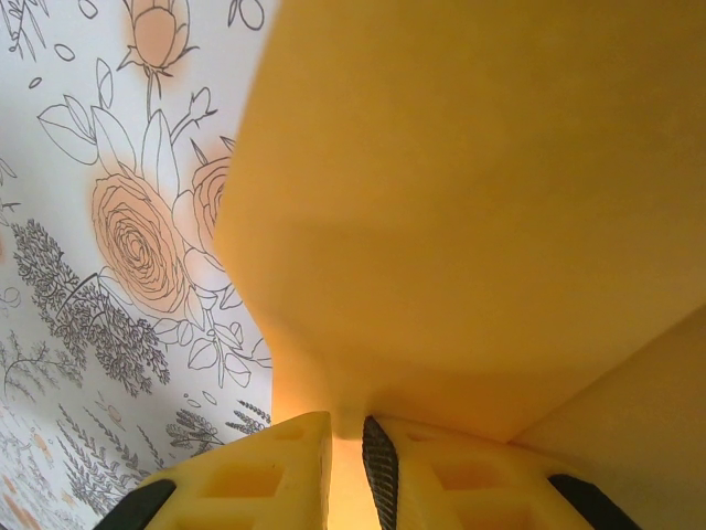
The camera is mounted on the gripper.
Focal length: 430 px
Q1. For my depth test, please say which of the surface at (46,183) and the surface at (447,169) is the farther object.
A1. The surface at (46,183).

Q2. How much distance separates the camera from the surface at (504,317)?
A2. Roughly 65 millimeters.

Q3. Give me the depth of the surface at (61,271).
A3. Roughly 144 millimeters.

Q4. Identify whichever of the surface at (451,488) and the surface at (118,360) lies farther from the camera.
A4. The surface at (118,360).

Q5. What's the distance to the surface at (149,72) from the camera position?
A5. Roughly 87 millimeters.

